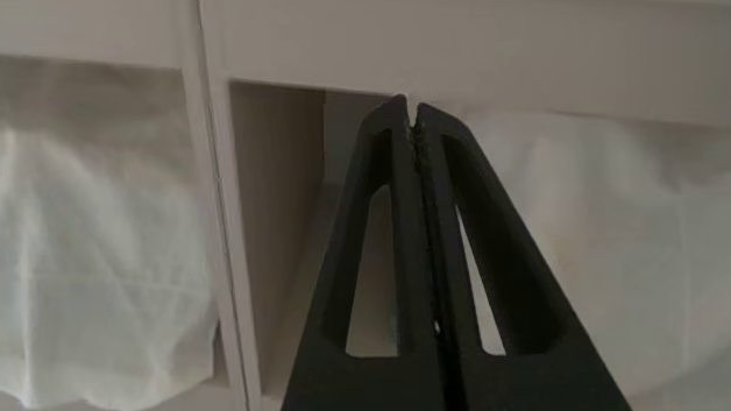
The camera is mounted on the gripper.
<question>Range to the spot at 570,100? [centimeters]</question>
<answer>About 50.5 cm.</answer>
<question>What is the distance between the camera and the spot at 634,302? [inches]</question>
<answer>Somewhere near 28.5 in.</answer>
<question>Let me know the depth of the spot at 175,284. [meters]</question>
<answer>Depth: 0.797 m.</answer>
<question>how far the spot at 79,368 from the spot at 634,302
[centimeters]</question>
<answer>Just about 56.1 cm.</answer>
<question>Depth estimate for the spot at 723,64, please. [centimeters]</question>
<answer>The spot at 723,64 sits about 47.0 cm away.</answer>
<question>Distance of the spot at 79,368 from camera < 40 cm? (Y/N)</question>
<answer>N</answer>
